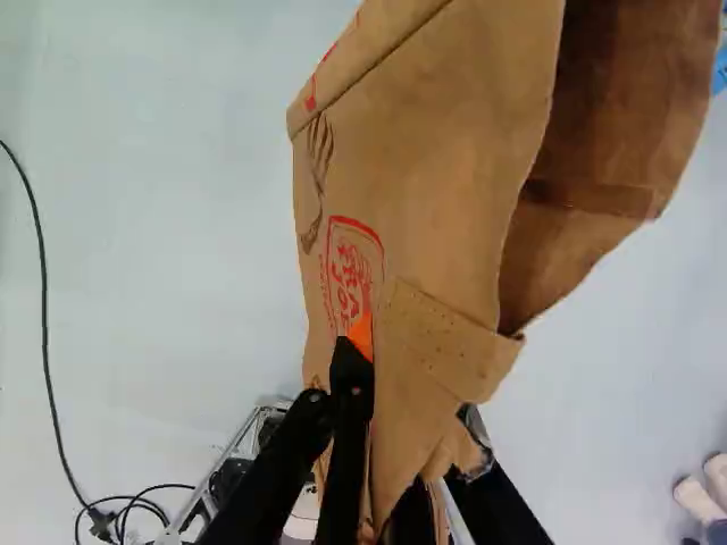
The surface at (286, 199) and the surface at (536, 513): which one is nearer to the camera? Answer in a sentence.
The nearer one is the surface at (286, 199).
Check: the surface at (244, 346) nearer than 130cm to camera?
Yes
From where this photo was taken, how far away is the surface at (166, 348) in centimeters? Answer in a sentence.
I'd estimate 94.5cm.
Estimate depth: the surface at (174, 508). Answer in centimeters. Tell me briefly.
100.1cm from the camera.
